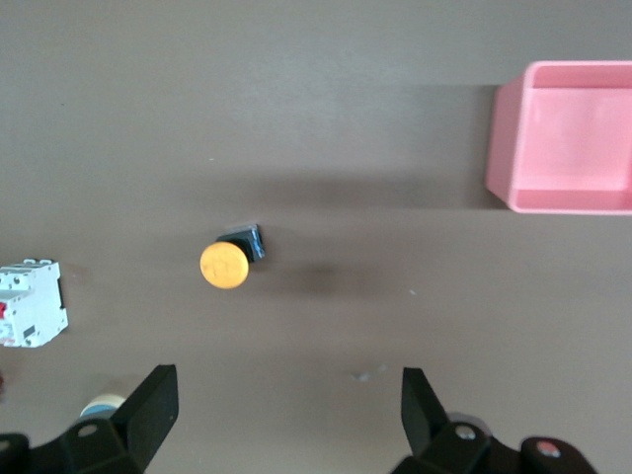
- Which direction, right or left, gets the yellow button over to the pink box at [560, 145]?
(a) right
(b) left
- a
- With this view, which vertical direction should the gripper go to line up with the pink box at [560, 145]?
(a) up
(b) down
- a
